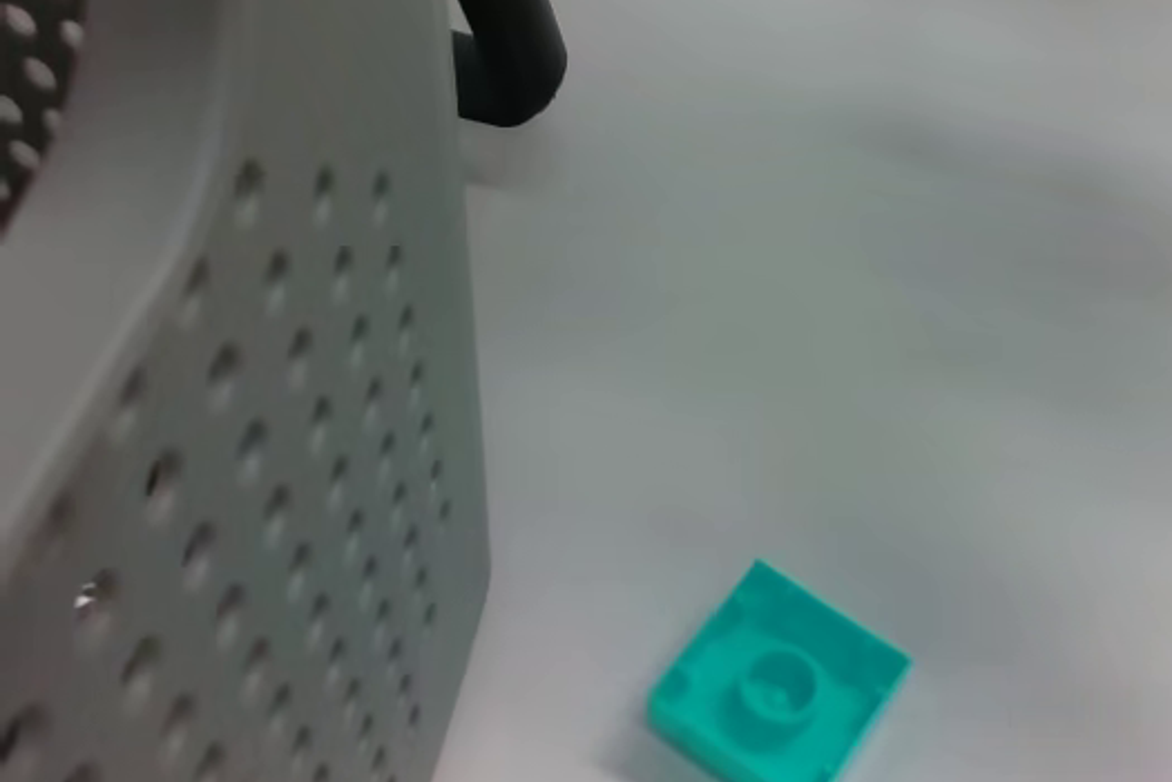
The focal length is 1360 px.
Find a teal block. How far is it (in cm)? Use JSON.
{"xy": [771, 698], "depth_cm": 22.0}
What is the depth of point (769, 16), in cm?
33.6
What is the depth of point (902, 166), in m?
0.306
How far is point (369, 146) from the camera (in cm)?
12.5
